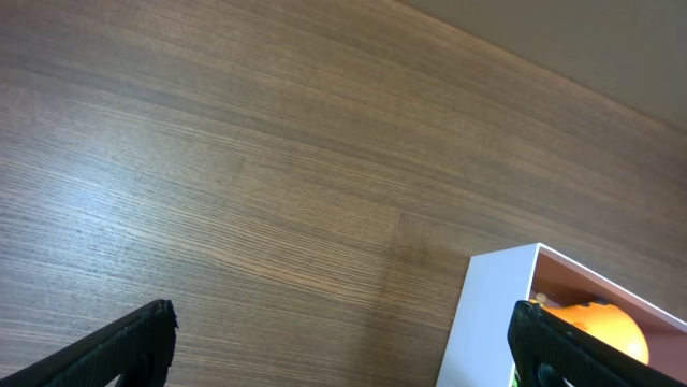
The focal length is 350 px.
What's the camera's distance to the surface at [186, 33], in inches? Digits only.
14.0
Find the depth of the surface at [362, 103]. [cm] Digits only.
39.1
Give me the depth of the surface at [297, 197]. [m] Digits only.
0.336
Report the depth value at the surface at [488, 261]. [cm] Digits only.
33.4
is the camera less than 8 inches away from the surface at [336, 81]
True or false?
False
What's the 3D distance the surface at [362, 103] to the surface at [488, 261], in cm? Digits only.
21.2
